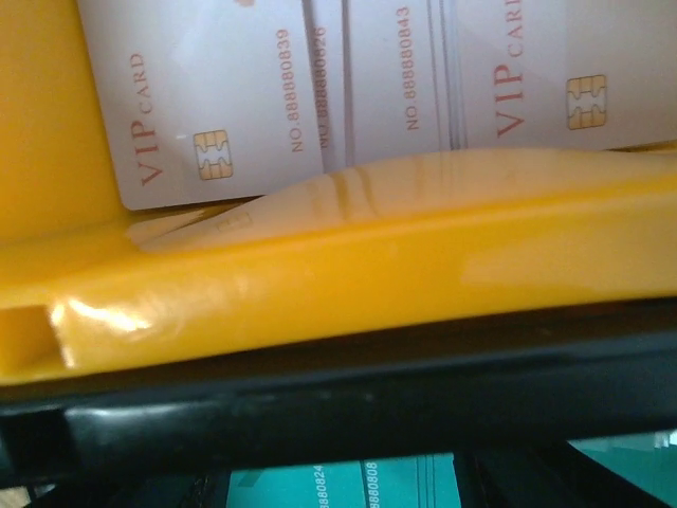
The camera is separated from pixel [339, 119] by 0.098 meters.
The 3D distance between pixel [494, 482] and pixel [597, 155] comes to 0.065 meters.
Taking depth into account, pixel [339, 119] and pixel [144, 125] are 0.048 meters apart.
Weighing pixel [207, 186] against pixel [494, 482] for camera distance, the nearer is pixel [494, 482].
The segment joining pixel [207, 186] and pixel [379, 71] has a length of 0.049 meters.
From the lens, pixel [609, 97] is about 0.092 meters away.
